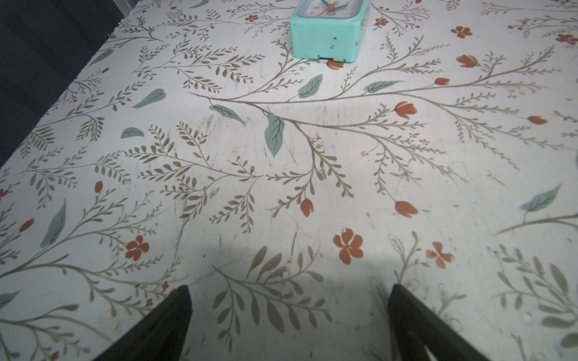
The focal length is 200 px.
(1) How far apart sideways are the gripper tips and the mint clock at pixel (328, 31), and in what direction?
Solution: 3.2 cm to the right
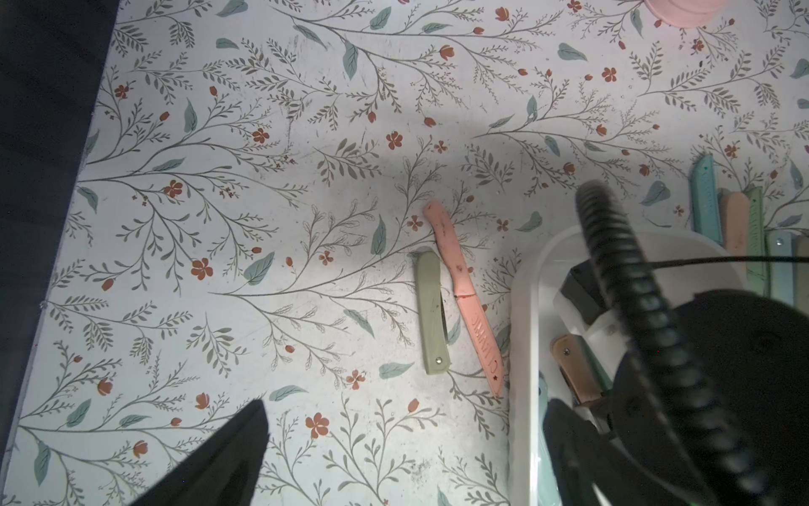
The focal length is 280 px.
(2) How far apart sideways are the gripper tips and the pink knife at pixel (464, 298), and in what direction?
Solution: 5.4 cm to the right
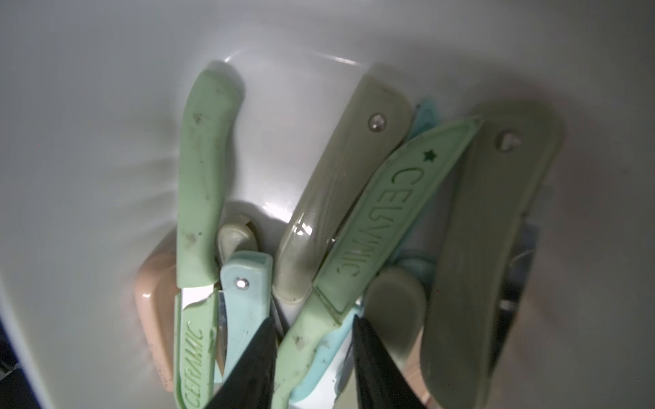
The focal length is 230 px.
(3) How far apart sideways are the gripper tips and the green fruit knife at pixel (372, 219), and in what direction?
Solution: 1.7 cm to the right
